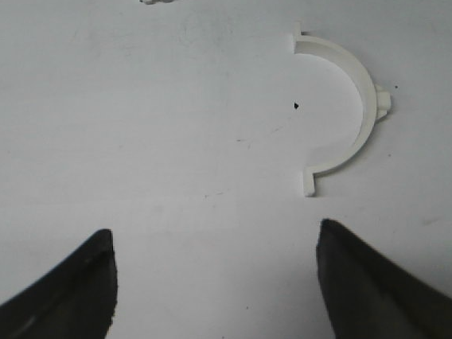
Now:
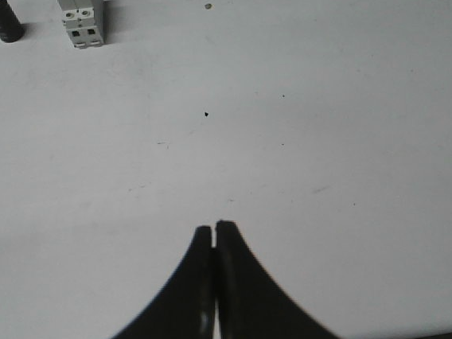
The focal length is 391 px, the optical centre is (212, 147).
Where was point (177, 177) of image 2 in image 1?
[258, 186]
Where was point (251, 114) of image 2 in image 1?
[353, 111]
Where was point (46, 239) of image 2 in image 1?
[118, 243]
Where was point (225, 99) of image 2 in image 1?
[321, 87]
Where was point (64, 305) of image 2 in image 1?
[139, 320]
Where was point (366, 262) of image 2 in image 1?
out of view
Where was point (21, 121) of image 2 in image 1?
[85, 98]
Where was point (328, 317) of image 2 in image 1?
out of view
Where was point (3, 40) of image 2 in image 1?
out of view
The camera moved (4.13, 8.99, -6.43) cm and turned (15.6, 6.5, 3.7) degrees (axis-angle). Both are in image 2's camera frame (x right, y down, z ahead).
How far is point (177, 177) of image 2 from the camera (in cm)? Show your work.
Match in image 1: (258, 186)
Lens distortion: small
Without the rotation = (258, 186) rotated by (-15.6, -6.5, -3.7) degrees = (221, 297)
Parallax in y = 297 − 177 = 120 px
Pixels from centre = 297 − 147 = 150 px
Depth = (focal length × move down − pixels from centre × move ahead) / parallax = (391 × 8.99 − 150 × (-6.43)) / 120 = (3515.09 − (-964.5)) / 120 = 4479.59 / 120 = 37.3 cm
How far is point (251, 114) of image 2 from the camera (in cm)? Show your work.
Match in image 1: (353, 111)
Lens distortion: small
Without the rotation = (353, 111) rotated by (-15.6, -6.5, -3.7) degrees = (306, 210)
Parallax in y = 210 − 114 = 96 px
Pixels from centre = 210 − 147 = 63 px
Depth = (focal length × move down − pixels from centre × move ahead) / parallax = (391 × 8.99 − 63 × (-6.43)) / 96 = (3515.09 − (-405.09)) / 96 = 3920.18 / 96 = 40.8 cm
